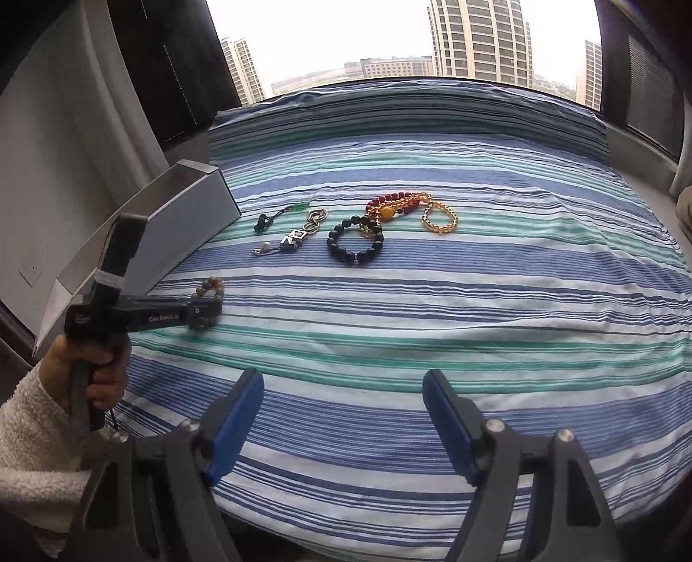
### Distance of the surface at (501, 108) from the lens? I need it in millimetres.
449 millimetres.

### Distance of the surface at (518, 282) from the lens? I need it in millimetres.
260 millimetres.

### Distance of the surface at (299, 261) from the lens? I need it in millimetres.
327 millimetres.

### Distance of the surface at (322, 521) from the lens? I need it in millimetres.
153 millimetres.

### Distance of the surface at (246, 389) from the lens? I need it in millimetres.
96 millimetres.

